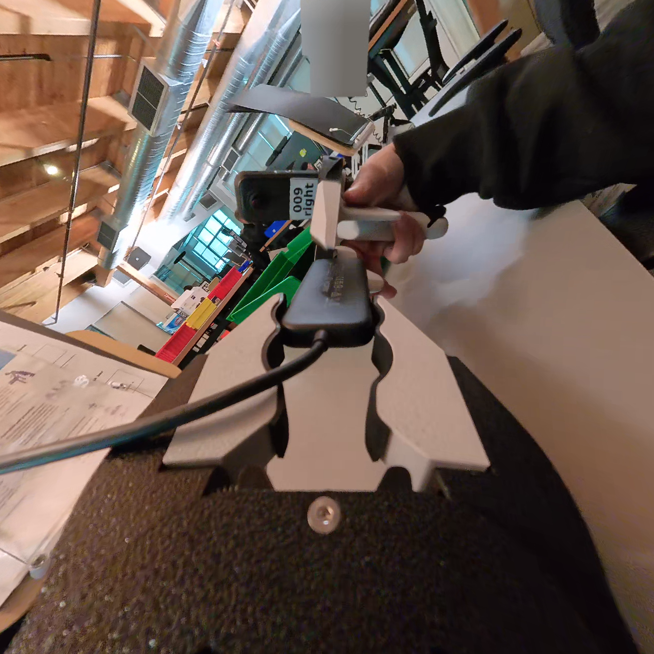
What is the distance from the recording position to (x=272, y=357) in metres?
0.101

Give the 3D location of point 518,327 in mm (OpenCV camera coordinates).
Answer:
(127, 0, 182)

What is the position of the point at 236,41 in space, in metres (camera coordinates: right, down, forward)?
(-1.569, -4.962, 4.761)

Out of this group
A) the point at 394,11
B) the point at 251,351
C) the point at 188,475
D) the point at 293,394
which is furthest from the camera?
the point at 394,11

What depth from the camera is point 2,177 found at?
3.282 metres

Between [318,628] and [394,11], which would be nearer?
[318,628]

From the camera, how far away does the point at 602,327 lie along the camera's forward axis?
0.146 meters

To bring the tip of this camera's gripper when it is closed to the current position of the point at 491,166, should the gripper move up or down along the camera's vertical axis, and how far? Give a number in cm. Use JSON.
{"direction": "up", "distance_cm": 11.2}

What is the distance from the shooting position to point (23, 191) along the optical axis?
3680 mm

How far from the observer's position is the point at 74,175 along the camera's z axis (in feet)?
10.834

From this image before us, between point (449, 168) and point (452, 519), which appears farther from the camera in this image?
point (449, 168)

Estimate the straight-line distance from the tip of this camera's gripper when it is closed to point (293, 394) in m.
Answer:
0.234

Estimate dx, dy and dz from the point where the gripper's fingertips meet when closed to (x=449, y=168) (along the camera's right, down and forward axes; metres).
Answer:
(0.103, -0.119, 0.078)

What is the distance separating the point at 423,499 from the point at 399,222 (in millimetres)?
206

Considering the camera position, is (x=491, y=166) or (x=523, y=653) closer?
(x=523, y=653)

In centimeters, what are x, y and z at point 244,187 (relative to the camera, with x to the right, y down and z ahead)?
(-7.8, -13.2, 26.0)

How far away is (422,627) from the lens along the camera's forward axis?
0.126 ft

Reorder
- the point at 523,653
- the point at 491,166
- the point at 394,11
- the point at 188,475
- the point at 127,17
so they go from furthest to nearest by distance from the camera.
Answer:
1. the point at 127,17
2. the point at 394,11
3. the point at 491,166
4. the point at 188,475
5. the point at 523,653

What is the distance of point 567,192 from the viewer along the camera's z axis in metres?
0.214

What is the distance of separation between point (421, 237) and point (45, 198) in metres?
5.642

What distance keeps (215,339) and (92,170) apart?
14.945 ft

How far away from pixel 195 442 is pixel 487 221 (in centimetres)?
33.0

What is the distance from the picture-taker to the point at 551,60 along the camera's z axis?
0.625 feet

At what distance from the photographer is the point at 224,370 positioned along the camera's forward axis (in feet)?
0.286

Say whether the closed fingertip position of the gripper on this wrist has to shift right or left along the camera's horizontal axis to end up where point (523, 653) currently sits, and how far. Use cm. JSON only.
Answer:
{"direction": "right", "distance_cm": 2.6}

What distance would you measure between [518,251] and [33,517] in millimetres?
587

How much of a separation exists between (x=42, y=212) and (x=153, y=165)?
1594 millimetres
